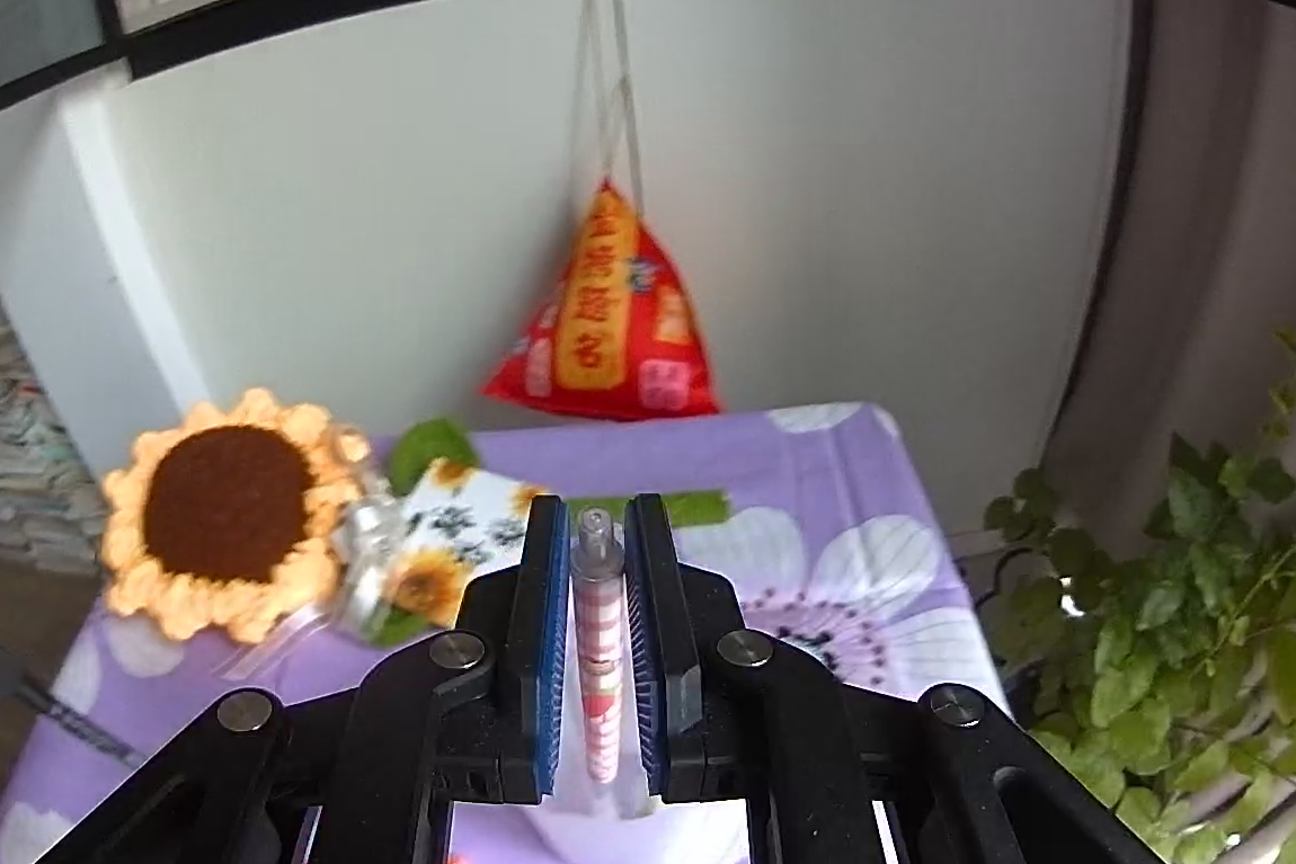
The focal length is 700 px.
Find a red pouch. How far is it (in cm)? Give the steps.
Pixel: (614, 345)
Endpoints: (554, 292), (710, 381)
Span in the image = sqrt((710 - 554)^2 + (381 - 292)^2) = 180 px
Actual span: about 15.0 cm
Depth = focal length * actual span / span in the image = 700 * 15.0 / 180 = 58.3 cm
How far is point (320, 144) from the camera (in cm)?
60.3
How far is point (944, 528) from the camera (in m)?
0.877
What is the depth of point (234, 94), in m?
0.574
